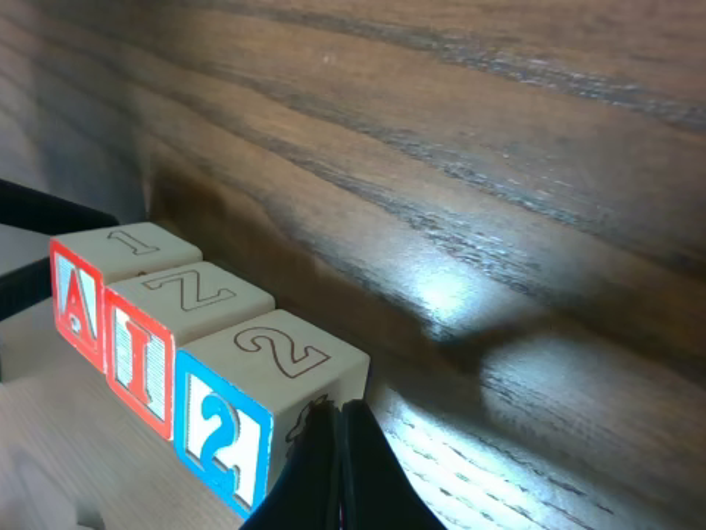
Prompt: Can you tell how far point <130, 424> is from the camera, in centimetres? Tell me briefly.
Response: The camera sees point <130, 424> at a depth of 18.9 centimetres.

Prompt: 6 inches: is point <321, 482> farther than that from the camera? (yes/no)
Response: No.

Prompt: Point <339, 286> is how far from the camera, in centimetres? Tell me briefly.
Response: The depth of point <339, 286> is 10.8 centimetres.

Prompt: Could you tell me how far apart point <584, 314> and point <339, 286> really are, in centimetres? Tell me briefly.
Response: Going straight from point <584, 314> to point <339, 286> covers 5.0 centimetres.

